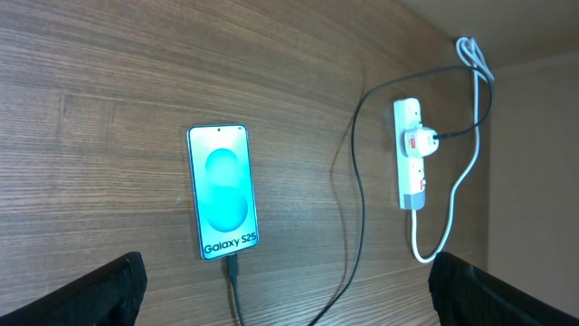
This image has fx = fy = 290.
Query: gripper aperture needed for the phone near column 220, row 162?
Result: 0.068 m
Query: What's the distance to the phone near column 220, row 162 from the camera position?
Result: 0.329 m
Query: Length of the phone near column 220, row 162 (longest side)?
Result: 0.145 m
